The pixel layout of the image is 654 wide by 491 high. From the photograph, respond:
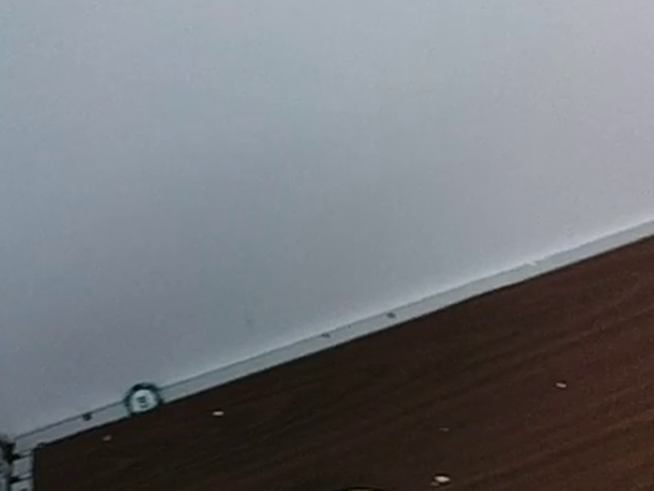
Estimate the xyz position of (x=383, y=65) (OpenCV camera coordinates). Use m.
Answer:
(0.045, -0.147, 0.478)

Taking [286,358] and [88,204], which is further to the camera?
[286,358]

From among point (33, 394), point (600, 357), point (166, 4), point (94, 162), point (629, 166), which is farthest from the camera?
point (629, 166)

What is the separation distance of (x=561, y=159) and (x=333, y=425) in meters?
0.34

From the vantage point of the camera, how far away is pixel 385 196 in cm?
54.4

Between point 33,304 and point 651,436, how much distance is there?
545 millimetres

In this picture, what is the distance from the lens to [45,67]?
40.6 centimetres

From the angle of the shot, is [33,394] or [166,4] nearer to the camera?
[166,4]

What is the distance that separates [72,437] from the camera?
1.781 feet

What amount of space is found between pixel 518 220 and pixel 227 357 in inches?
12.89

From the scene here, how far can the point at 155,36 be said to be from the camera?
0.42 metres

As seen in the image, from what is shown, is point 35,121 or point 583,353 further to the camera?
point 583,353

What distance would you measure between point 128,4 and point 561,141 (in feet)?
1.35

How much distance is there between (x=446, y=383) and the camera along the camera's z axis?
0.51 meters

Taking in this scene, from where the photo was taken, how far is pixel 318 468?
469mm

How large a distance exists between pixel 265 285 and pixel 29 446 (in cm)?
30.5

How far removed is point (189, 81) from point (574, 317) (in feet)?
1.33

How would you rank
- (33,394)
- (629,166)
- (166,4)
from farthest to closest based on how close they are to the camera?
(629,166)
(33,394)
(166,4)

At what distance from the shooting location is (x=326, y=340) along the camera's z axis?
59.1 centimetres

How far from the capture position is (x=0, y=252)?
467 millimetres

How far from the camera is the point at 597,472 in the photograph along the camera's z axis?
0.41 m

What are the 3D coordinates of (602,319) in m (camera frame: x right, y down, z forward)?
(0.265, 0.067, 0.537)

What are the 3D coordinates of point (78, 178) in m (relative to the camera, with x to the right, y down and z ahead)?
(-0.199, -0.056, 0.457)
